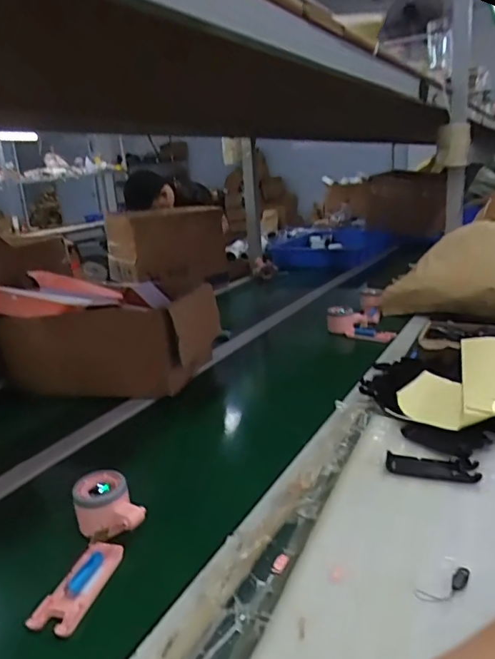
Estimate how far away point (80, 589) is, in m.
0.460
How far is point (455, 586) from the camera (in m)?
0.433
